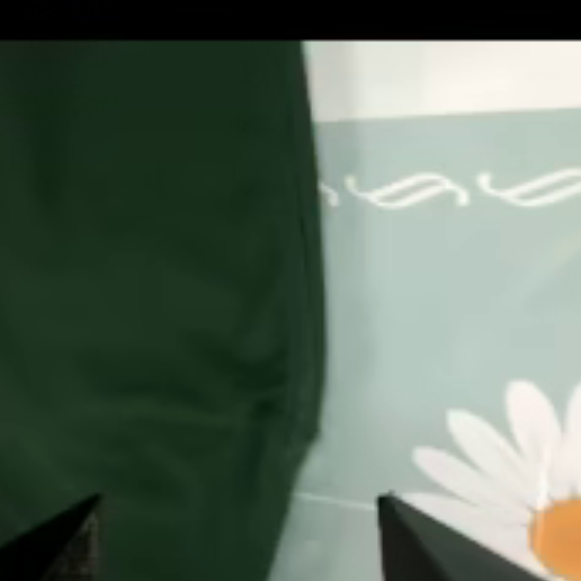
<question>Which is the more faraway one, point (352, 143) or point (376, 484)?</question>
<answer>Point (376, 484).</answer>
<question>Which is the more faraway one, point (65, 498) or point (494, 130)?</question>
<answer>Point (65, 498).</answer>
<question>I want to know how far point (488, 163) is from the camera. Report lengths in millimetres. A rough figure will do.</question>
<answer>219 millimeters.</answer>
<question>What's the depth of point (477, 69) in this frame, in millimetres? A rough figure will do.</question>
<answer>209 millimeters.</answer>
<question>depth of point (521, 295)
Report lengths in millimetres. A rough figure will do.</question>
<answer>235 millimeters.</answer>
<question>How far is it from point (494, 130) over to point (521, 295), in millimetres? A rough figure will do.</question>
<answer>50 millimeters.</answer>
